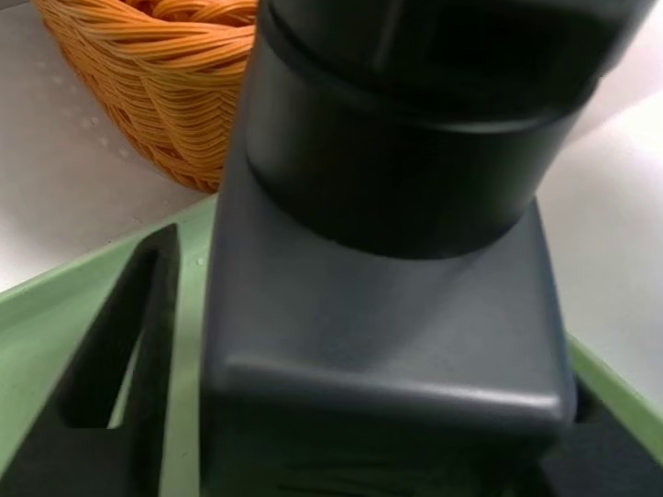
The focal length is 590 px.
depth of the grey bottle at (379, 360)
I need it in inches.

About 2.3 inches

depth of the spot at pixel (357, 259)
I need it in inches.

About 2.5 inches

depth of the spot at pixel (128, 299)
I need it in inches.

About 4.2 inches

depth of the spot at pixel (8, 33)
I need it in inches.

About 9.9 inches

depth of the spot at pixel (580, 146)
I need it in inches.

About 10.2 inches

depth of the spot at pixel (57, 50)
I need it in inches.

About 9.8 inches

